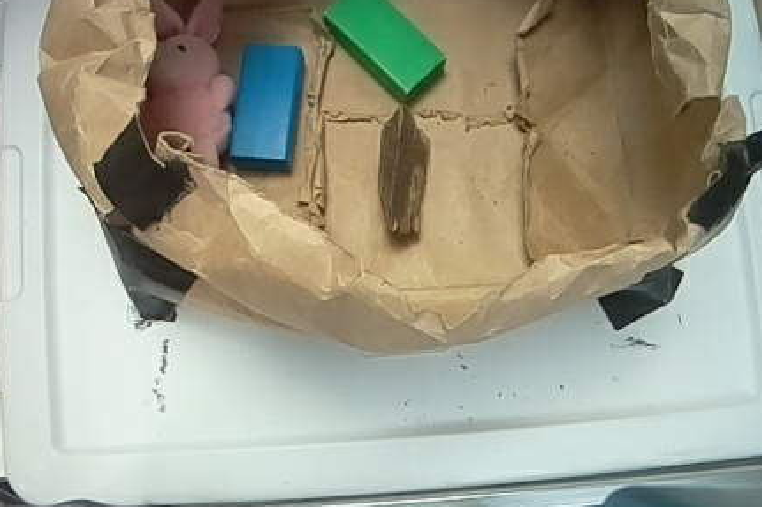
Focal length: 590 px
Question: wondering how long the chip is
In centimetres, please.
Answer: I'd put the chip at 7.0 centimeters.

Question: How wide must the gripper open to fit around the chip, in centimetres?
Answer: I'd say 2.4 centimeters.

Question: Give the 3D distance separating the green block at (382,37) and the chip at (400,174). In centimetres, please.
Answer: Around 7.2 centimeters, point to point.

